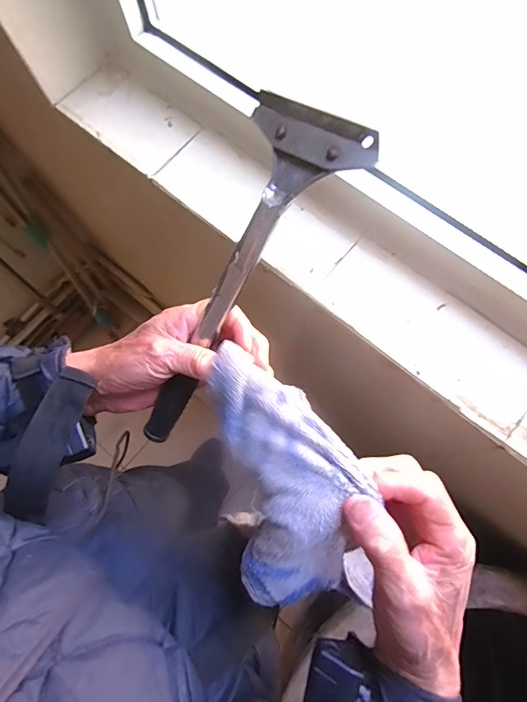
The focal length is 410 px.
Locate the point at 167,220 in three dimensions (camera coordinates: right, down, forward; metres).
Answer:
(-0.280, -0.381, 1.231)

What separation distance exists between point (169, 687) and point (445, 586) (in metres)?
0.16

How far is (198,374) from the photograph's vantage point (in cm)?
31.5

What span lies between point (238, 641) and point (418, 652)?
19.5 centimetres

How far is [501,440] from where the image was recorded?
40.7cm

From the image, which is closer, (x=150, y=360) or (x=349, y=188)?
(x=150, y=360)

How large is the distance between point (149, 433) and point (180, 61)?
0.46m

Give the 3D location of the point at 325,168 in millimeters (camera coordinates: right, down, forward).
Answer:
(40, -117, 268)

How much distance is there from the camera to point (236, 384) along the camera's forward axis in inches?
11.99

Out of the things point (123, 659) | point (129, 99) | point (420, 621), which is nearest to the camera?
point (123, 659)

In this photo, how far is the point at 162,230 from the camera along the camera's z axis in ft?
4.09

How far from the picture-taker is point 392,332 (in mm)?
442

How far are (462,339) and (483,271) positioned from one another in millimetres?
74

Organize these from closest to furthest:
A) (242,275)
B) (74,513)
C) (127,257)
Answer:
(242,275) < (74,513) < (127,257)

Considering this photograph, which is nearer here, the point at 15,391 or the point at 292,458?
the point at 292,458

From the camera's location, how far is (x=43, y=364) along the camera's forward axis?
32.5 centimetres

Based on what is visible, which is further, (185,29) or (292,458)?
(185,29)

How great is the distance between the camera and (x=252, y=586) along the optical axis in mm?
309

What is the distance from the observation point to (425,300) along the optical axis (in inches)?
17.70

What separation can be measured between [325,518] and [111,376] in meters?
0.19

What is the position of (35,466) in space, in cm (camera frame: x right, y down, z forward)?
(-16.5, 8.4, 30.1)

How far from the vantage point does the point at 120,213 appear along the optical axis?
3.990 feet

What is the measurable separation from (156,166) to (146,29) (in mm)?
157
